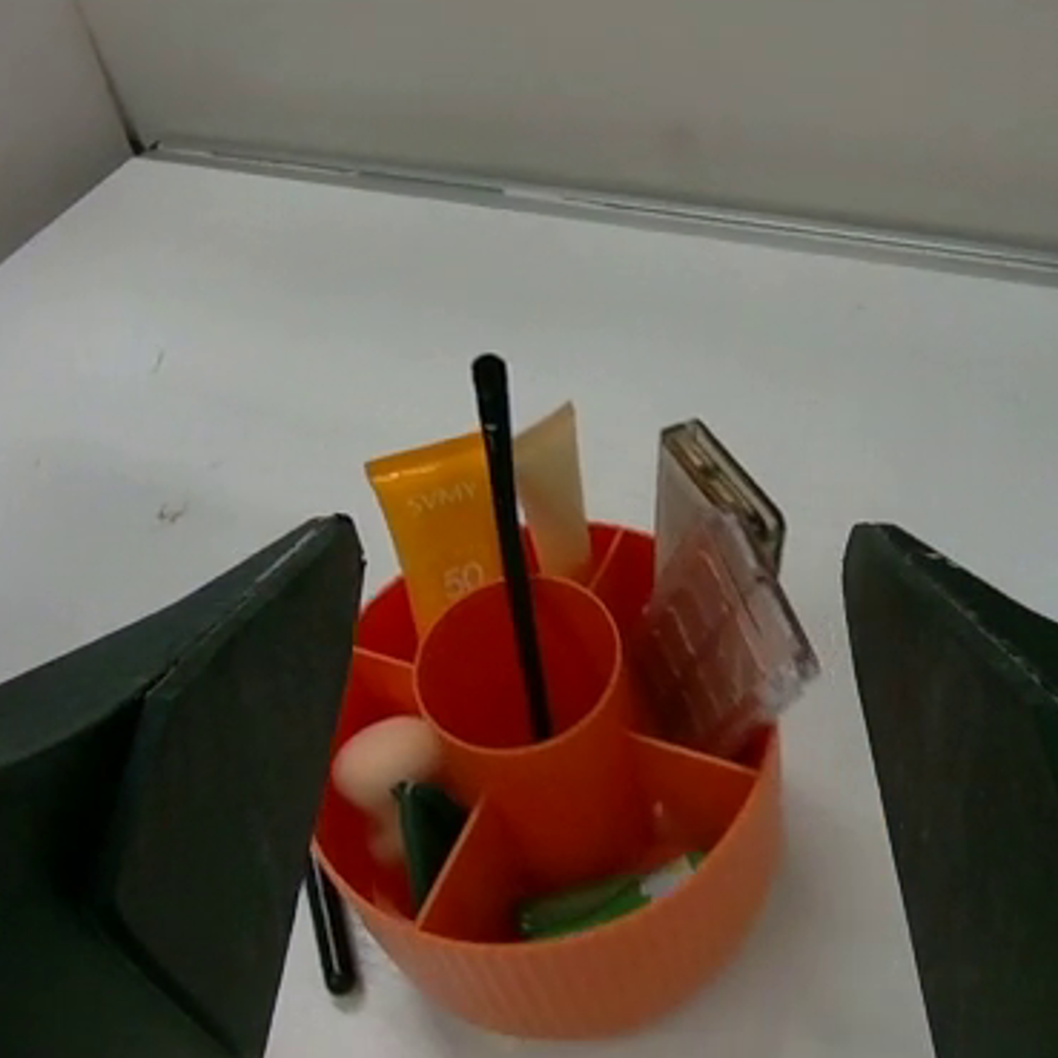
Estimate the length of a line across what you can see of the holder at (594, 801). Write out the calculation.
Actual span: about 13.3 cm
Edge pixels: (439, 627), (679, 1005)
Span in the image = sqrt((679 - 439)^2 + (1005 - 627)^2) = 448 px
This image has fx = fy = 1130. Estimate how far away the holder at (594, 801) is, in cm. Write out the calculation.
Depth = focal length * actual span / span in the image = 1130 * 13.3 / 448 = 33.5 cm
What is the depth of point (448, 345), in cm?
63.4
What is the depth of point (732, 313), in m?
0.622
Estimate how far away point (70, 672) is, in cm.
9.4
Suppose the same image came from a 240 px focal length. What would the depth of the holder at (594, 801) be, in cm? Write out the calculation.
Depth = focal length * actual span / span in the image = 240 * 13.3 / 448 = 7.1 cm
